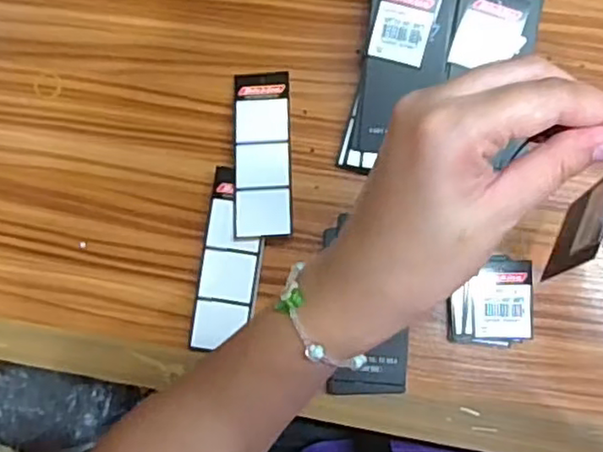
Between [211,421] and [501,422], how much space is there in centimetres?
20.8

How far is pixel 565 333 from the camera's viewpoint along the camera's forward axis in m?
0.413

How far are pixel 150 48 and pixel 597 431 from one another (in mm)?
397

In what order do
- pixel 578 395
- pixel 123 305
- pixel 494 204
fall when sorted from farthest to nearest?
pixel 123 305, pixel 578 395, pixel 494 204

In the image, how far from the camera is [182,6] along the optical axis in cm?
47.4

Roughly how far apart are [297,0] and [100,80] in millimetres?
149

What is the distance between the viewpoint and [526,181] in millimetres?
232

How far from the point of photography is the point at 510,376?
0.411 meters

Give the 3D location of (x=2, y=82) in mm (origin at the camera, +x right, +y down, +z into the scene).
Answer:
(-211, -101, 482)

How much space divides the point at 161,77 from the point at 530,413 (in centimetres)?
33.9

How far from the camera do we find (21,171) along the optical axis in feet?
1.566

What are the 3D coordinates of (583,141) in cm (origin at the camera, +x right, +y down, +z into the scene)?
(9.8, -2.9, 22.5)

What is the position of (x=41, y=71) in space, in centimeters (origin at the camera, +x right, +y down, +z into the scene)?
(-18.3, -10.8, 48.1)

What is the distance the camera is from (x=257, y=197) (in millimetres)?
423

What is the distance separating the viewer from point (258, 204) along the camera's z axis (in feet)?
1.385

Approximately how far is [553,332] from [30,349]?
13.90 inches

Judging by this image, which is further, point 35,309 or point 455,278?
point 35,309

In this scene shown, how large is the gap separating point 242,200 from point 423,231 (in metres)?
0.213

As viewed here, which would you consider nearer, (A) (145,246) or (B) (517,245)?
(B) (517,245)

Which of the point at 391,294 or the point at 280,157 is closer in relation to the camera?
the point at 391,294

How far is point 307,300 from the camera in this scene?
26.6 centimetres

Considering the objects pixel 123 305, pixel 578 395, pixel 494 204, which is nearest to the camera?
pixel 494 204

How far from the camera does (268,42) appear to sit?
18.39 inches
